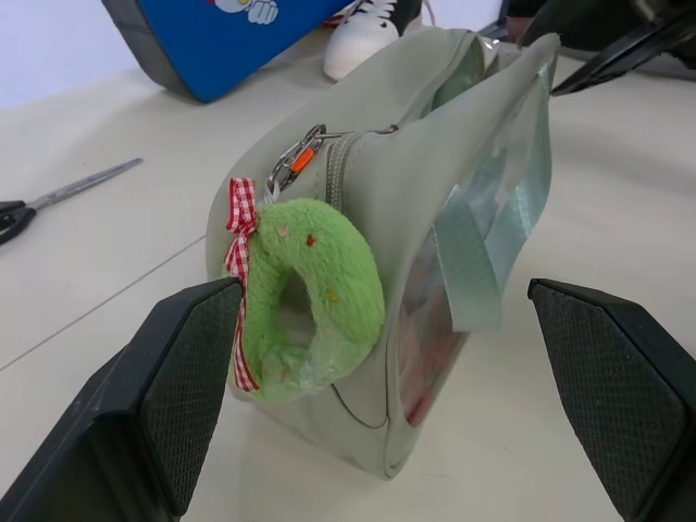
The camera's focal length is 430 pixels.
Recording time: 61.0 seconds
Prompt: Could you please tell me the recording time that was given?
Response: 61.0 seconds

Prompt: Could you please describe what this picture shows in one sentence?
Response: A pale green bag with a fuzzy green wreath-shaped charm sits on a white table between two black gripper fingers, with scissors, a blue object and a shoe nearby.

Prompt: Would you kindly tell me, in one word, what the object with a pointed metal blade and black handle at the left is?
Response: Scissors

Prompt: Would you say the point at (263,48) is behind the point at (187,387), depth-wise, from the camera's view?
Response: Yep.

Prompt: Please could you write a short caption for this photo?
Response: A robot gripper reaches toward a soft green bag decorated with a plush charm.

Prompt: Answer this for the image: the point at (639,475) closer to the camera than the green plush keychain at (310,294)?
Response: Yep.

